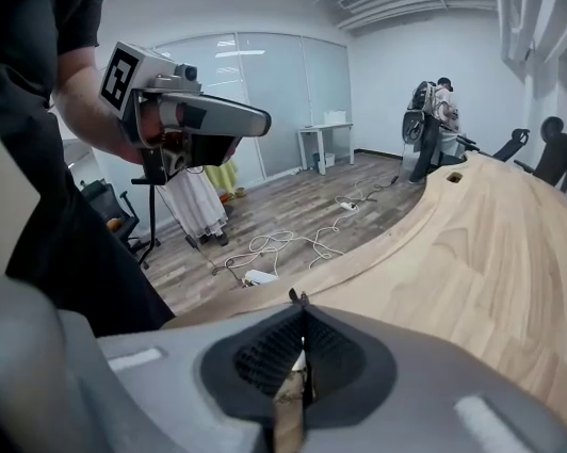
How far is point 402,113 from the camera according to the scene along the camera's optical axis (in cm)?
214.6

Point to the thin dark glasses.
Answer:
(295,297)

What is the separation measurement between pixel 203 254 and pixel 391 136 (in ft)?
12.511

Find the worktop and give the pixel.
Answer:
(493, 241)

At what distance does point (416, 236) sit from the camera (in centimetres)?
17.8

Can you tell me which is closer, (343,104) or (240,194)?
(240,194)

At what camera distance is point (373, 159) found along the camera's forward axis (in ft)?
9.656

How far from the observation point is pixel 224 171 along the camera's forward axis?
5.476 feet

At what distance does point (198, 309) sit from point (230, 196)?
7.741 ft

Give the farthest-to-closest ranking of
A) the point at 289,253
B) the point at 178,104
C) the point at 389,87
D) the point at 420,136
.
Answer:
the point at 389,87 → the point at 420,136 → the point at 289,253 → the point at 178,104

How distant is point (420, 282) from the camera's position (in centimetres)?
12.8

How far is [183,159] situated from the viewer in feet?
0.593

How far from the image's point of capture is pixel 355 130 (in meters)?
3.218

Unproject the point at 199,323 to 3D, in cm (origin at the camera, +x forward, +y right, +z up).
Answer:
(15.2, -9.3, -10.4)

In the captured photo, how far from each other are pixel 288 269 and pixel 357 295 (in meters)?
1.060

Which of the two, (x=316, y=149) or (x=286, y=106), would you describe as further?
(x=316, y=149)

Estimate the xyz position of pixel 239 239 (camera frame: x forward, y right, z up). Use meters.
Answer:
(1.564, -0.436, -0.125)

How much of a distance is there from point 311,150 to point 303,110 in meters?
0.759

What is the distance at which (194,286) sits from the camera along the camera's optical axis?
3.903ft
